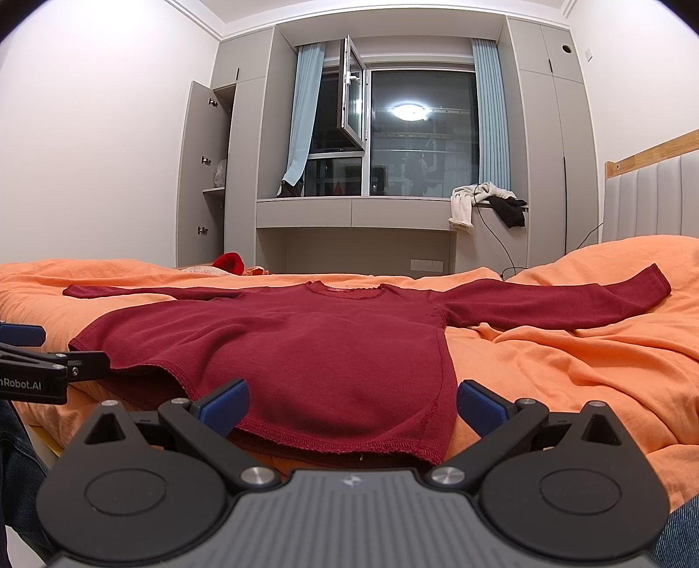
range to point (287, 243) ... 2.68 m
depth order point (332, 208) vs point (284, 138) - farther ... point (284, 138)
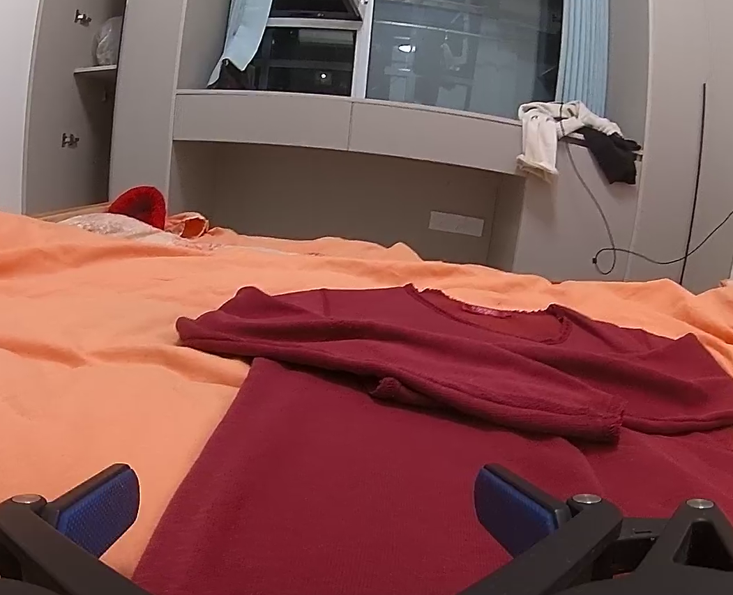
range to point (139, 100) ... 1.85 m
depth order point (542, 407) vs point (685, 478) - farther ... point (542, 407)
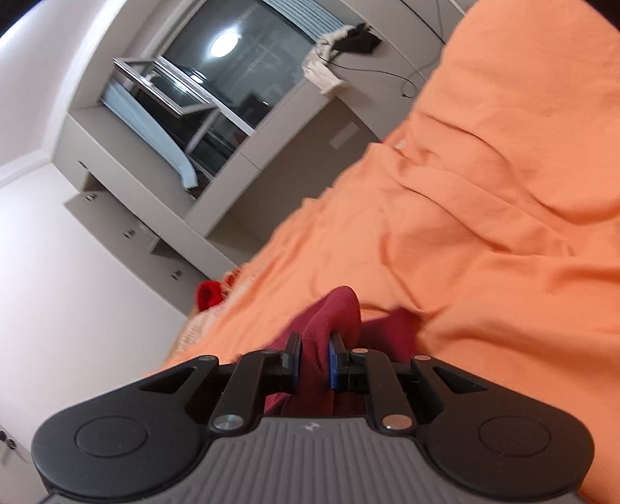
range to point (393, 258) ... 0.31 m
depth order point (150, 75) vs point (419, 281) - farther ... point (150, 75)
